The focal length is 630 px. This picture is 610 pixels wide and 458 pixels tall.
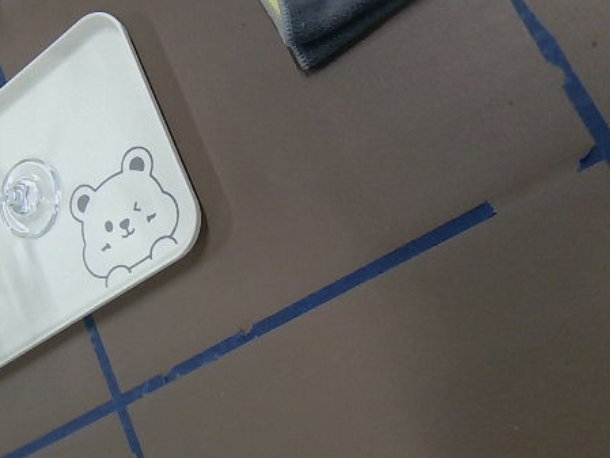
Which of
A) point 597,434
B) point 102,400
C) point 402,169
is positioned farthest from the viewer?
point 102,400

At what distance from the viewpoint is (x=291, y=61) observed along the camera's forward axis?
0.45m

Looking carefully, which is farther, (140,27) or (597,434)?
(140,27)

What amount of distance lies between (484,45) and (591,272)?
152 millimetres

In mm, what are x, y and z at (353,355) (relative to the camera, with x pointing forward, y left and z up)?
(418, -33, -84)

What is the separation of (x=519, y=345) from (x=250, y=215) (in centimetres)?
20.3

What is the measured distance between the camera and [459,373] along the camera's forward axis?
15.32 inches

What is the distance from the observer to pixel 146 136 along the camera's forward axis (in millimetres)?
500

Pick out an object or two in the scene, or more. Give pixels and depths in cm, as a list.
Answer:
- white bear tray (3,317): 55.4 cm

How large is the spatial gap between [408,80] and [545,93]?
3.35 inches

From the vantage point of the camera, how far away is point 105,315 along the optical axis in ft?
1.67

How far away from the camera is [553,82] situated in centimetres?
37.8

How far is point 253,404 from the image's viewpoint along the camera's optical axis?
1.465 feet

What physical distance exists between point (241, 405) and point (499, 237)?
0.21m

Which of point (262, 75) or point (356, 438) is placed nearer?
point (356, 438)

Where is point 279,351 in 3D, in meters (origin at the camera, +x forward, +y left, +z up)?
(0.441, 0.018, -0.086)

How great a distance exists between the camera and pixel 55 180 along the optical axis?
53.5cm

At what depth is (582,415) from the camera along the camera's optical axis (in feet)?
1.18
